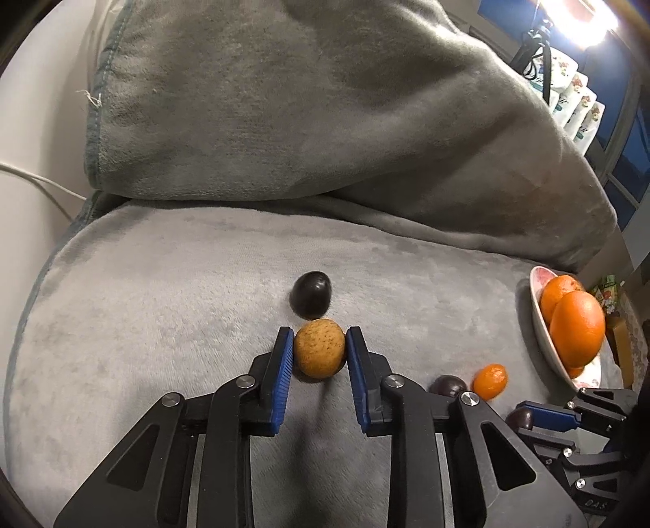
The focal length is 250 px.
[INFO] sensor-to-point (371, 238) distance (centimeters): 20.5
[INFO] point (417, 407) distance from viewpoint (centimeters): 6.4
[INFO] camera depth of point (393, 166) (centimeters): 17.7
[INFO] point (319, 469) distance from viewpoint (centimeters): 9.0
[INFO] point (279, 273) distance from viewpoint (centimeters): 16.1
